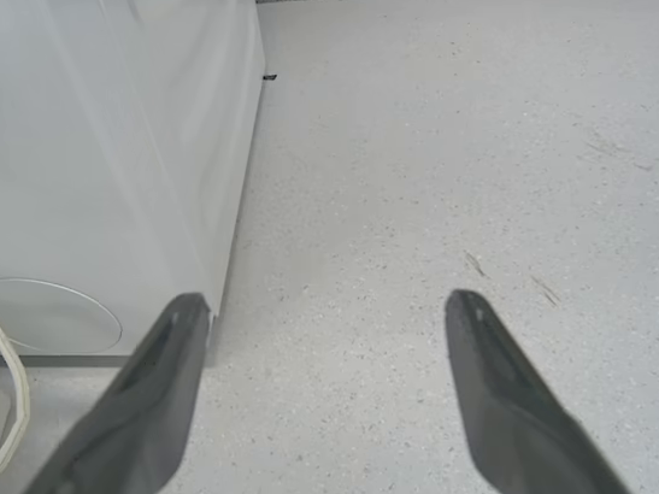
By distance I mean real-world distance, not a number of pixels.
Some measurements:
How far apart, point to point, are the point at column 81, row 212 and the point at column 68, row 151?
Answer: 2.0 in.
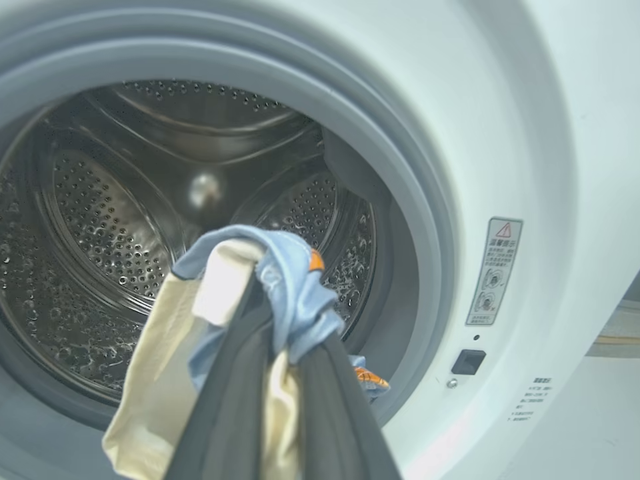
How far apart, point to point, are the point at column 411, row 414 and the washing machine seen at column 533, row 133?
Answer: 8.6 in.
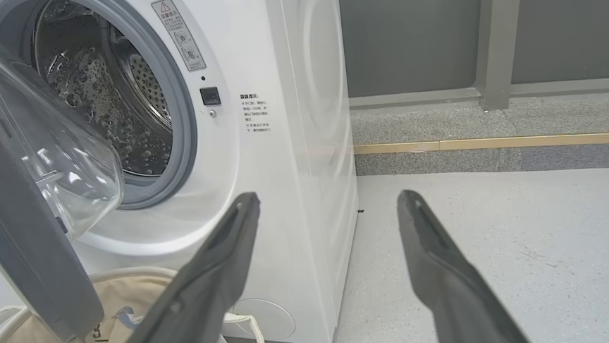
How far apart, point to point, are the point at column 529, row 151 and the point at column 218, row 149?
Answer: 36.6 in.
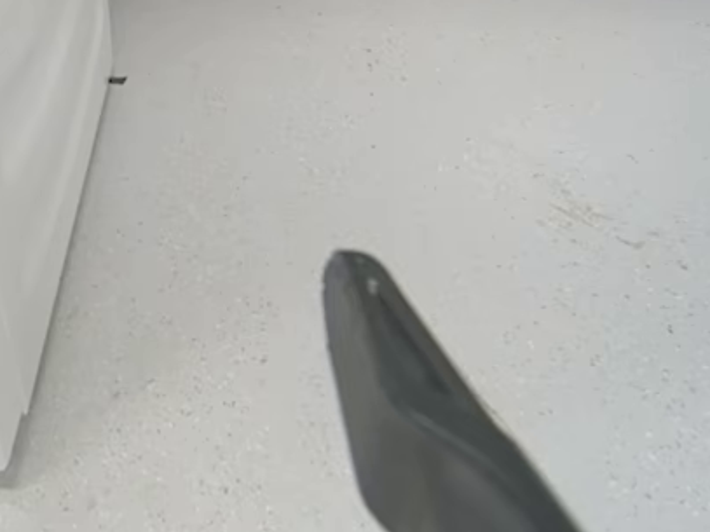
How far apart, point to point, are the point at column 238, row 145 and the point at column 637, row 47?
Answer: 16.7 in.
